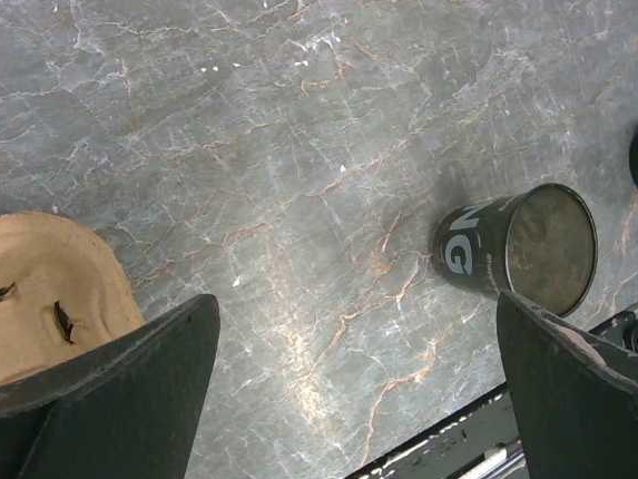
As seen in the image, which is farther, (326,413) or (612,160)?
(612,160)

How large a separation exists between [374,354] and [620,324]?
298mm

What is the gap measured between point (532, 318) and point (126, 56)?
0.863 ft

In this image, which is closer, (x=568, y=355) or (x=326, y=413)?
(x=568, y=355)

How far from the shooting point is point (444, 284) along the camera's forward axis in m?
0.38

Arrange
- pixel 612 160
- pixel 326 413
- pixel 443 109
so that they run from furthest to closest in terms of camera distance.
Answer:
pixel 612 160
pixel 443 109
pixel 326 413

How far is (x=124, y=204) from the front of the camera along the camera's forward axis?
28.2 centimetres

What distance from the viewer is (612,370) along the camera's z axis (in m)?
0.08

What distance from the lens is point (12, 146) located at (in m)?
0.26

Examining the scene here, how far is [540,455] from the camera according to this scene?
10.7 centimetres

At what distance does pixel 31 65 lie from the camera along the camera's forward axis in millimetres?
263

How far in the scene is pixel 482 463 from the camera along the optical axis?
0.40 metres

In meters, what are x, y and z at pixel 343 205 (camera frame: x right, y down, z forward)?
(0.018, -0.024, 0.339)

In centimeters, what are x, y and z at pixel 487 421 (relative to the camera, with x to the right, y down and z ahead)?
(14.3, 15.5, 39.7)

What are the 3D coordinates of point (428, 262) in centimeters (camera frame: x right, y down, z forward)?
(8.5, 1.8, 36.9)

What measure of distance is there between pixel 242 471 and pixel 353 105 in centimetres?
25.7

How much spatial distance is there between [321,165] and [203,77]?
0.09 metres

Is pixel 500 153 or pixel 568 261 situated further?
pixel 500 153

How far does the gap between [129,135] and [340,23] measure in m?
0.16

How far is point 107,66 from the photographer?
0.28 m

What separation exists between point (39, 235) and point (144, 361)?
125 millimetres

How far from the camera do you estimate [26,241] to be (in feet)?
0.65

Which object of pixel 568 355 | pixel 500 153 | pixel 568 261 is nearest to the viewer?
pixel 568 355
